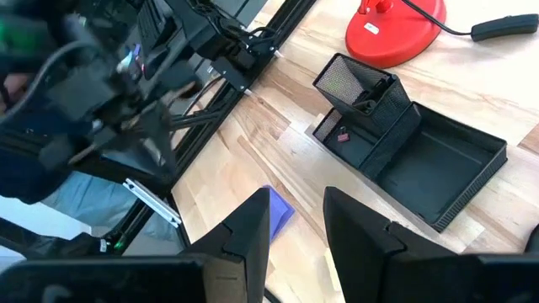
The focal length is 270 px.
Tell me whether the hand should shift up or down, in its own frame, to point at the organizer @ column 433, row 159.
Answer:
down
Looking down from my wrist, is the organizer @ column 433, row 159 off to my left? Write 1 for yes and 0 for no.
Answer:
0
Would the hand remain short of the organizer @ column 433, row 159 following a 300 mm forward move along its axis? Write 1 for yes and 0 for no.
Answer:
0
